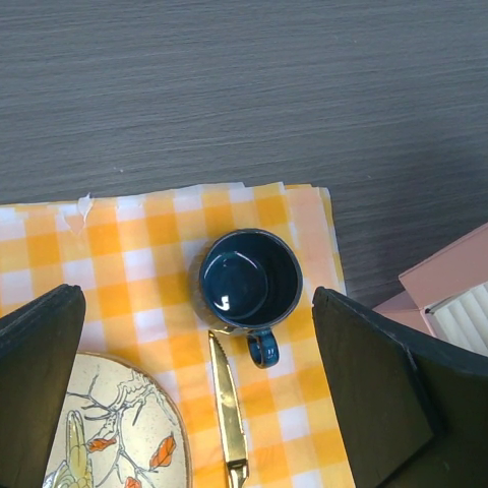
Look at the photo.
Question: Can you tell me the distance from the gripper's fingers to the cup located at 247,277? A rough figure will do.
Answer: 20 cm

